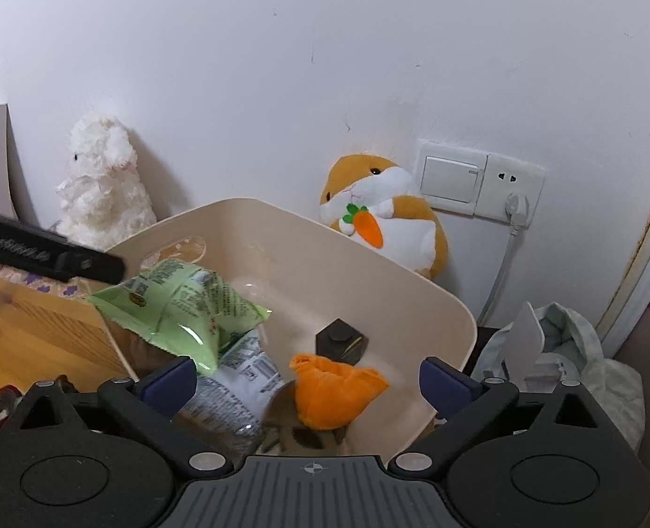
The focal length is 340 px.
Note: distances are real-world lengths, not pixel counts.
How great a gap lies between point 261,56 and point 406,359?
1.277 ft

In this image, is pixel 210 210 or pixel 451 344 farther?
pixel 210 210

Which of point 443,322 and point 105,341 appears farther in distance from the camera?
point 105,341

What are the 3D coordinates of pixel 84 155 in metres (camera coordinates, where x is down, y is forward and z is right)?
(-0.157, 0.391, -0.332)

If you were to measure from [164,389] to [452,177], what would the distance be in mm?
417

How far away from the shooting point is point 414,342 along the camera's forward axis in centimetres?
29.3

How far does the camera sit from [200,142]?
46.5 centimetres

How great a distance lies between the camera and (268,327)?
382 mm

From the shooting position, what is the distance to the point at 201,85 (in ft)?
1.363

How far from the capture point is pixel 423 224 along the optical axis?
36.5 centimetres

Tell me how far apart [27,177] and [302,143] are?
639mm

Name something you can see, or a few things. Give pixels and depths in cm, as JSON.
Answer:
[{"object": "orange cloth pouch", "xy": [334, 386], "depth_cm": 19.6}, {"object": "green snack packet", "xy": [180, 306], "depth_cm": 23.1}, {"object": "beige plastic bin", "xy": [386, 278], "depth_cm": 29.6}, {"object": "silver printed packet", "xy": [240, 381], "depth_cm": 23.3}, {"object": "orange hamster plush", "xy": [386, 217], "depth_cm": 36.6}, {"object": "wall socket", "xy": [512, 185], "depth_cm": 40.9}]

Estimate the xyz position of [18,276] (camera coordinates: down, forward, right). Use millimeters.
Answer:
(14, 440, -532)

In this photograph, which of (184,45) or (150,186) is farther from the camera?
(150,186)

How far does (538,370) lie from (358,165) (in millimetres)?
323

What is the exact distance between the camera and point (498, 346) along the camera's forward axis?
40.5 centimetres

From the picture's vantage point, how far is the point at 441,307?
261mm

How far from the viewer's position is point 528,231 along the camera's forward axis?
0.440m
